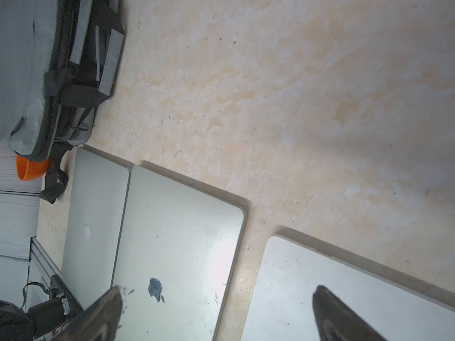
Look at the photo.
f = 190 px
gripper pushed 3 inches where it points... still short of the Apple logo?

yes

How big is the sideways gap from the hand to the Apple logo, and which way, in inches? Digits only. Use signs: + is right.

-3.7

